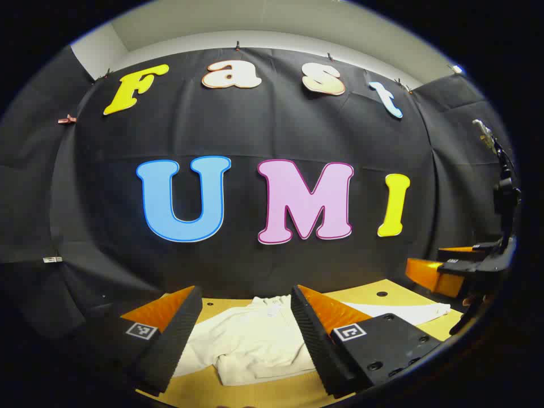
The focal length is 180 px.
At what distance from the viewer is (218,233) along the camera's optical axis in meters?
0.584

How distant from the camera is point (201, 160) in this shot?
1.816 feet

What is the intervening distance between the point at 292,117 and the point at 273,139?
5.24 inches

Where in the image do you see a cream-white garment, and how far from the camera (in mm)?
(249, 339), 388 mm

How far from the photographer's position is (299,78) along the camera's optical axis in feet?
1.972

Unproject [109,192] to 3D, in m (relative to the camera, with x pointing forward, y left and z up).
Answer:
(0.493, 0.624, 0.056)

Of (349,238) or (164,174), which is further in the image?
(349,238)

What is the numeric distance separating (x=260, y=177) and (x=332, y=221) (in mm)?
312

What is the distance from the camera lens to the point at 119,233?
0.510m

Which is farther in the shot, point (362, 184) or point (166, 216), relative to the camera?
point (362, 184)

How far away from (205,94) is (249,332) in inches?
38.12

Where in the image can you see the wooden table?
[204, 394]

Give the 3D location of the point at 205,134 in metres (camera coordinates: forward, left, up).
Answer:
(0.559, 0.222, 0.278)

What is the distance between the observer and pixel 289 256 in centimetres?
63.4

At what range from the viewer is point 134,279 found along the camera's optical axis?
1.845ft

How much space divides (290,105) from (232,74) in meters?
0.299

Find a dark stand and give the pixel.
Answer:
[504,187]

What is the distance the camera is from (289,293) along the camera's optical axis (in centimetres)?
68.9

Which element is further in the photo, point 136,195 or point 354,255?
point 354,255

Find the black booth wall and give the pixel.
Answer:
(249,266)

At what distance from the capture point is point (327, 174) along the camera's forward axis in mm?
618
